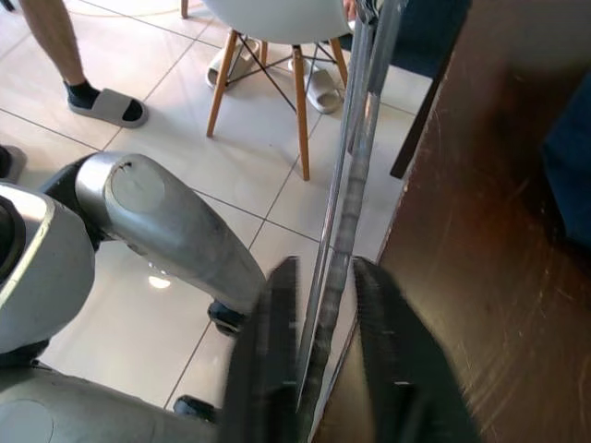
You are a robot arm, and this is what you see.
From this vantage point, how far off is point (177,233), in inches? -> It's about 14.7 inches away.
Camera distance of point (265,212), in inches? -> 43.7 inches or so.
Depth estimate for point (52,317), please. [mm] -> 261 millimetres.
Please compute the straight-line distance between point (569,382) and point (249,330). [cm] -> Around 25.0 centimetres.
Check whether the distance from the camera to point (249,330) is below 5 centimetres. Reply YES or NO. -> NO
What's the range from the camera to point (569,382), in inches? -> Approximately 9.0 inches.
